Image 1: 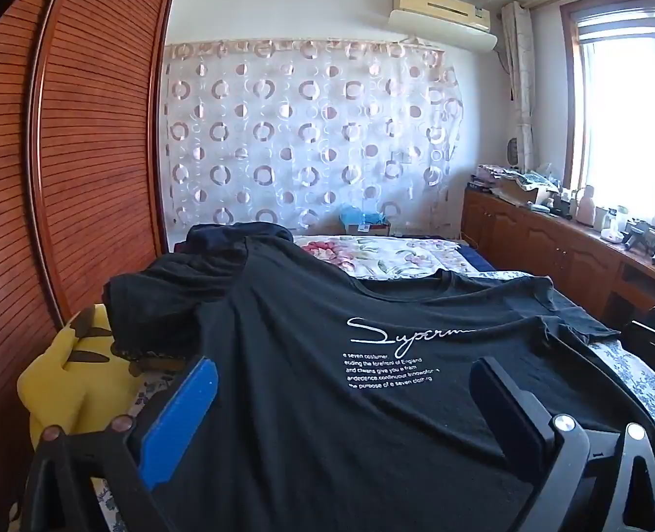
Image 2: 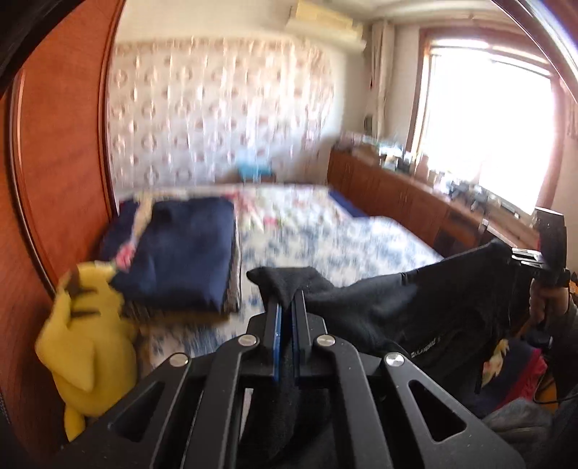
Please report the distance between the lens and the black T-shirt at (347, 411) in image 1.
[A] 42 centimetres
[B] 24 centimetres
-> [B]
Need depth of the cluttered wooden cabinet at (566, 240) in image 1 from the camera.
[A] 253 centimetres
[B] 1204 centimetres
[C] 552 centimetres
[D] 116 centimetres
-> [D]
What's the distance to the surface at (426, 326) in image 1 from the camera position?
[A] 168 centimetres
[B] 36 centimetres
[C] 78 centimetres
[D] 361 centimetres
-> [B]
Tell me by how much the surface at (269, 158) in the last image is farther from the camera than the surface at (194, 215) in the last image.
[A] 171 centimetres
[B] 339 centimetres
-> [A]
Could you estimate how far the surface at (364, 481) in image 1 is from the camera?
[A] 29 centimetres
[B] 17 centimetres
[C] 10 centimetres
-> [B]
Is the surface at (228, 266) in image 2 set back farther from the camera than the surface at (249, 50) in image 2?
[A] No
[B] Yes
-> [A]
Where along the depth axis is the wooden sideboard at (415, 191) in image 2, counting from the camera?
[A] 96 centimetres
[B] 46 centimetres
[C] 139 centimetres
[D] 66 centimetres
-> [C]
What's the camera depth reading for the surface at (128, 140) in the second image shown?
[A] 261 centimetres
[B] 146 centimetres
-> [B]
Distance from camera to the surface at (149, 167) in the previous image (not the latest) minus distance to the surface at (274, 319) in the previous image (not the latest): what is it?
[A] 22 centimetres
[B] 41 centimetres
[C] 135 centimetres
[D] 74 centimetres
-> [D]
